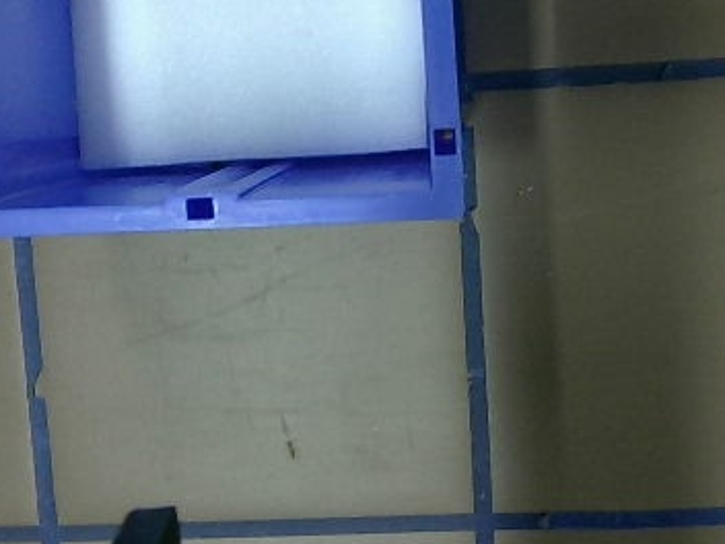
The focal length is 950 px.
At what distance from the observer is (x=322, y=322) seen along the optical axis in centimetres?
51.6

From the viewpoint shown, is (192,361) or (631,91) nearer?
(631,91)

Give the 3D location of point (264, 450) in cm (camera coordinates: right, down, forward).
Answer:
(-5.3, 9.7, 53.5)

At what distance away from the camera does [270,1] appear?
17.76 inches

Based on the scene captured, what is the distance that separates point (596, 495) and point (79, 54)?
0.35m

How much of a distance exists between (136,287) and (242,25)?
0.16 m

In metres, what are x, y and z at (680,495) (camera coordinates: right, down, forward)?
(0.170, 0.119, 0.517)

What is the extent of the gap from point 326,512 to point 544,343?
0.15 meters

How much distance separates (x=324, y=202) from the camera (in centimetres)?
35.8

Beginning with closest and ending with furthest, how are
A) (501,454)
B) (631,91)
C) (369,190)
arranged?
1. (369,190)
2. (631,91)
3. (501,454)

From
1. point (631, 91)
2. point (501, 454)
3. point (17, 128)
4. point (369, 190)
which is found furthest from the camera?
point (501, 454)

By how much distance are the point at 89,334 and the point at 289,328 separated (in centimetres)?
11.0

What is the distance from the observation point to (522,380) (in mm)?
512

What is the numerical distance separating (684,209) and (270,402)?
0.797 ft

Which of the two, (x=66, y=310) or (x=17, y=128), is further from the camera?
(x=66, y=310)

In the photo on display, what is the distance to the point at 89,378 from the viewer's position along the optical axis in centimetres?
53.6

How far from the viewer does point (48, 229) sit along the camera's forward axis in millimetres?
377

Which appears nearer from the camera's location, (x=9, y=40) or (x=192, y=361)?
(x=9, y=40)

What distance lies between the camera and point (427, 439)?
1.719 ft

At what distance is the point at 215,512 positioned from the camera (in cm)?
54.5

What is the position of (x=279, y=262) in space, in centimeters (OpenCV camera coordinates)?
(-4.4, -0.5, 51.2)

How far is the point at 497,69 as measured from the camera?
1.574 feet

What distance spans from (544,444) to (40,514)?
0.28 metres
